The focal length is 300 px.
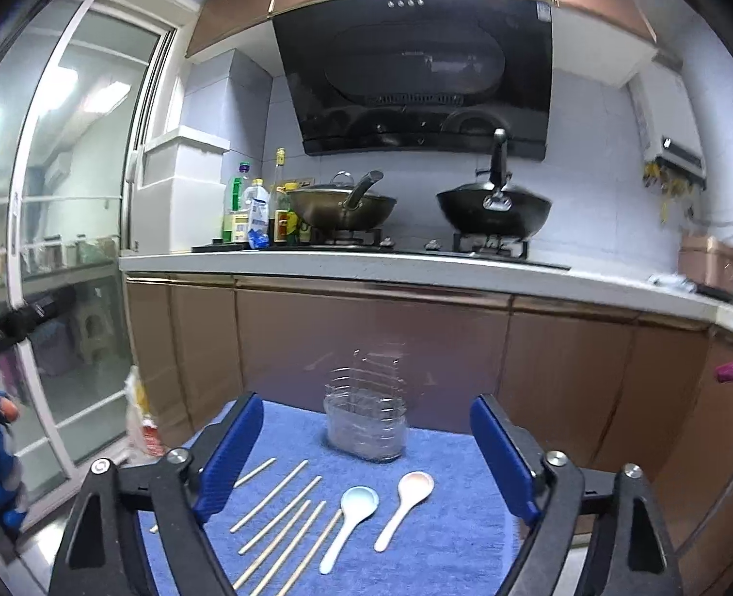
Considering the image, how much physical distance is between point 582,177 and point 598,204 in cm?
11.9

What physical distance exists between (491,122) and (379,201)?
1.646ft

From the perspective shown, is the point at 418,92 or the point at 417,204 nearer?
the point at 418,92

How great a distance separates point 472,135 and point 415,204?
333 millimetres

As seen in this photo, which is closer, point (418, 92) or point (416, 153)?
point (418, 92)

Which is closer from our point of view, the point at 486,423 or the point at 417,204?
the point at 486,423

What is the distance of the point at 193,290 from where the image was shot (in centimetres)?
66.2

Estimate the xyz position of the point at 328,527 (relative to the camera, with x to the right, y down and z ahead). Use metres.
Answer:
(-0.051, 0.305, 0.309)

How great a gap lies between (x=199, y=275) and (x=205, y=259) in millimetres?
52

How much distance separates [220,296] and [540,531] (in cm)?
70.9

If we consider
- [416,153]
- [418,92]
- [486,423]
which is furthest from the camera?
[416,153]

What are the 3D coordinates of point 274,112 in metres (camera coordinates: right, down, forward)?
(-0.410, -0.838, 1.111)

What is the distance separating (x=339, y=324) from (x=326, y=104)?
789mm

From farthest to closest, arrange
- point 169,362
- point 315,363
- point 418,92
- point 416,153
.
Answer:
1. point 416,153
2. point 169,362
3. point 418,92
4. point 315,363

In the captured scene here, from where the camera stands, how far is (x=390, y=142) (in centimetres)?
95.8

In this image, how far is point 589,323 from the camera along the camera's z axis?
0.44 m

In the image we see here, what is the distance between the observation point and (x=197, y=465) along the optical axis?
0.205 ft

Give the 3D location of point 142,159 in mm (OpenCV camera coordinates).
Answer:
(-704, -452, 671)

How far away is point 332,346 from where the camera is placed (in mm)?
580

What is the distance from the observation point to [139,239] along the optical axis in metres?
0.71

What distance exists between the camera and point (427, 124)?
2.858 ft

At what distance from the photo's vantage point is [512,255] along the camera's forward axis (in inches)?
29.28

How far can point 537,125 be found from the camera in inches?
29.47
